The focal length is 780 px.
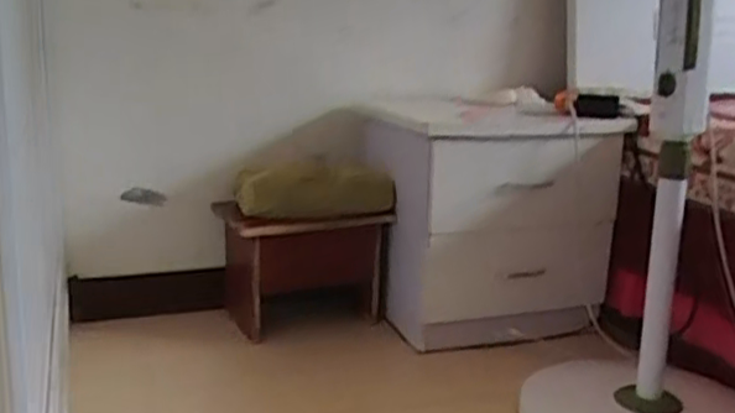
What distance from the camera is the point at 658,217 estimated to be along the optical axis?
1.24m

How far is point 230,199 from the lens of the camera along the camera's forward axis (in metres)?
1.76

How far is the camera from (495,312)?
161.0cm

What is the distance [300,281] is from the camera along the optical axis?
1.65m

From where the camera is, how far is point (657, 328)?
1283 mm

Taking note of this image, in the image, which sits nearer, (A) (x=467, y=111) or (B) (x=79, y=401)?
(B) (x=79, y=401)

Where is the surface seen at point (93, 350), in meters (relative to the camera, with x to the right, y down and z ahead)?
(-0.521, 0.274, 1.489)

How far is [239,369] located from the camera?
148.6cm

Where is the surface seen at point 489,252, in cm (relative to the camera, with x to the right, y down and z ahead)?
(24.2, 9.2, 155.8)

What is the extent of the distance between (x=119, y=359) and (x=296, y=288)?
0.38 m

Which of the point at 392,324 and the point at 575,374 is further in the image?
the point at 392,324

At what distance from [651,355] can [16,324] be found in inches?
39.75

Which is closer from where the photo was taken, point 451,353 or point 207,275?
point 451,353

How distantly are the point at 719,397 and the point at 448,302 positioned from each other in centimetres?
51.8

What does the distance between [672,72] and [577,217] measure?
19.78 inches

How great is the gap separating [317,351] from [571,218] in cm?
58.4

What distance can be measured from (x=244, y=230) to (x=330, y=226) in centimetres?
18.6

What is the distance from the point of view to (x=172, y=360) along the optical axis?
1487 mm

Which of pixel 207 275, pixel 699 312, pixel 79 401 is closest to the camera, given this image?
pixel 79 401

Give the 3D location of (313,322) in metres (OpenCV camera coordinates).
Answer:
(-0.116, 0.249, 1.686)

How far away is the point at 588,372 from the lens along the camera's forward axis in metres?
1.46

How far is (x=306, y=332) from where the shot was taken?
1.67 meters

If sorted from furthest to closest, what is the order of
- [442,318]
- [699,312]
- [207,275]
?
[207,275], [442,318], [699,312]
